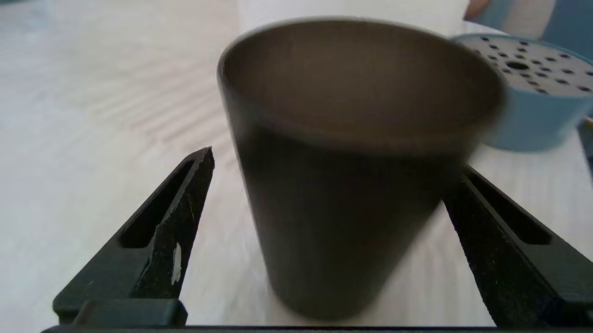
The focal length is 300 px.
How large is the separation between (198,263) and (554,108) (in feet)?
0.896

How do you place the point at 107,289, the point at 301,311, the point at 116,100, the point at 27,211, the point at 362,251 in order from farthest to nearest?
the point at 116,100
the point at 27,211
the point at 301,311
the point at 362,251
the point at 107,289

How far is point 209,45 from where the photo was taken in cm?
43.5

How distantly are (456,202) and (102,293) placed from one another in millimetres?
111

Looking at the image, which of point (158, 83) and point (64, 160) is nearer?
point (64, 160)

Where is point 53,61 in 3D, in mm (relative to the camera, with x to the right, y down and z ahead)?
(-323, -144, 397)

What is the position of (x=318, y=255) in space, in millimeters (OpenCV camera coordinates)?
(8, 31, 110)

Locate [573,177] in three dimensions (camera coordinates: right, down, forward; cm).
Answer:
(21.2, 0.6, 23.1)

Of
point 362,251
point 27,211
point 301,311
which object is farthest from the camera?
point 27,211

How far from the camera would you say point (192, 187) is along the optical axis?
0.109 meters

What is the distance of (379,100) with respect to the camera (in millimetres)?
116

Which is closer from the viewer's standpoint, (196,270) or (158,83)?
(196,270)

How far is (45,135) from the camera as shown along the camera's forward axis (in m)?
0.283

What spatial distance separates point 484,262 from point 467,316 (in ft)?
0.285

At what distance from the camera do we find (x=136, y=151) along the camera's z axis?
263 millimetres

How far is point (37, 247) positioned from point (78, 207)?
0.113 feet

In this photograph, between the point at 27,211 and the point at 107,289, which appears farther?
the point at 27,211

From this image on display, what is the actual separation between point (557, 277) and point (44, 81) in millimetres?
482

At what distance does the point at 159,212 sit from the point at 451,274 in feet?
0.530

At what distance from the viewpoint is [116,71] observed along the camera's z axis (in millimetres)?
381

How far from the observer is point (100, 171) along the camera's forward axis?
244 millimetres

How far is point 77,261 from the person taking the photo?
18.3cm

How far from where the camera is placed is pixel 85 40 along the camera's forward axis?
17.69 inches
